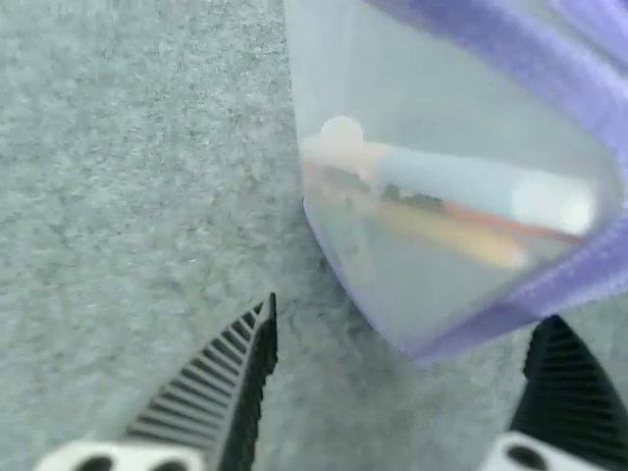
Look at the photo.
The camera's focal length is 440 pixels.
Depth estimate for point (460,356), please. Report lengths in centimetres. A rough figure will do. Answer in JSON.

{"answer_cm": 27}

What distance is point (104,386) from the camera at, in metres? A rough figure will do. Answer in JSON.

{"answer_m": 0.26}

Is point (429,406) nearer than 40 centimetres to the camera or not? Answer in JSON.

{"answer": true}

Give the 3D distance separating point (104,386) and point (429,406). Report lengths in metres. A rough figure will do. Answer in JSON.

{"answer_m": 0.19}

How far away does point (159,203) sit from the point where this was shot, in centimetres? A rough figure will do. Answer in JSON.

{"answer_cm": 28}

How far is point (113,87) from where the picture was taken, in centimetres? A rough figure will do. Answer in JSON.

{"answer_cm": 30}

